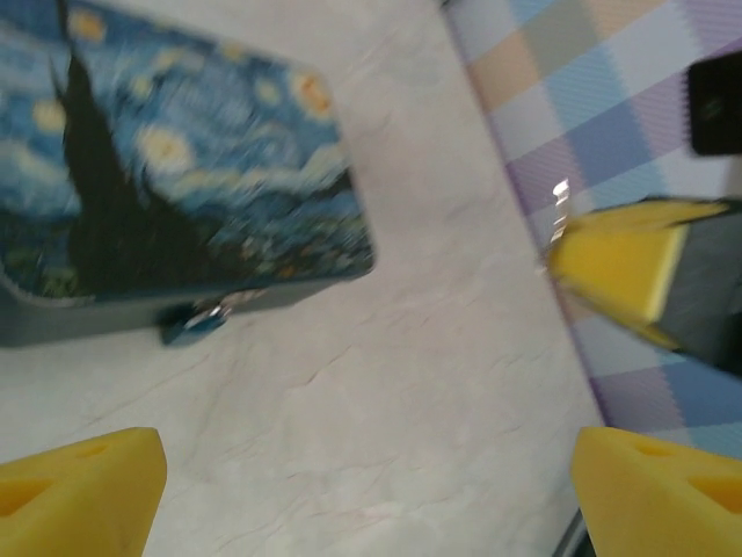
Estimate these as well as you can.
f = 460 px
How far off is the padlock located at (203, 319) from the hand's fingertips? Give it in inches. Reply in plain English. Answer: Straight-line range from the fingertips to the padlock located at (203, 319): 5.9 inches.
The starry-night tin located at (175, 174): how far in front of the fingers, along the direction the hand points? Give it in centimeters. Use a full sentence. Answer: The axial distance from the jaws to the starry-night tin located at (175, 174) is 11.8 centimeters.
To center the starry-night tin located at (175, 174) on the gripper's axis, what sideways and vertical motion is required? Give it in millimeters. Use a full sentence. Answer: The in-plane displacement from the gripper axis to the starry-night tin located at (175, 174) amounts to 78 millimeters left and 30 millimeters up.
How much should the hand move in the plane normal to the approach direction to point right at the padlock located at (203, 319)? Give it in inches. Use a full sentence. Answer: The alignment correction needed for the padlock located at (203, 319) in the gripper's own frame is 3.1 inches left and 1.6 inches down.
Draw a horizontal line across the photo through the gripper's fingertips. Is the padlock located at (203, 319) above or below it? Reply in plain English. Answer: In the photo, the padlock located at (203, 319) is above the gripper's fingertips.
